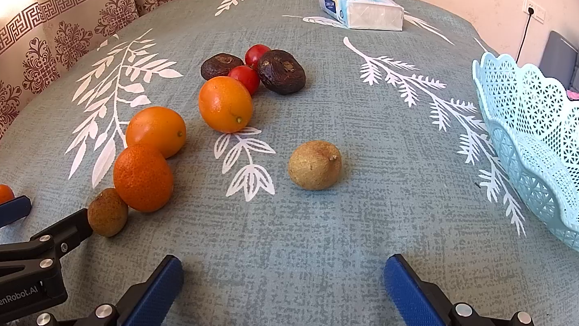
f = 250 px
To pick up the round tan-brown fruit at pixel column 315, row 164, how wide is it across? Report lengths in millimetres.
Probably around 28 mm.
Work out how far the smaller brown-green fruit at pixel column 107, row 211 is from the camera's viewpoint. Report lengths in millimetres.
I'd say 112 mm.
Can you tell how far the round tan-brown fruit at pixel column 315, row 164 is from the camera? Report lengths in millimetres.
122 mm or so.
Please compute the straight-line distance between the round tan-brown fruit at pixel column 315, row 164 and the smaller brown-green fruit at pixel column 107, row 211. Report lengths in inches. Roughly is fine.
5 in or so.
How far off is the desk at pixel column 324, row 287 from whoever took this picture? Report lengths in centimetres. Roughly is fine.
Maybe 10 cm.
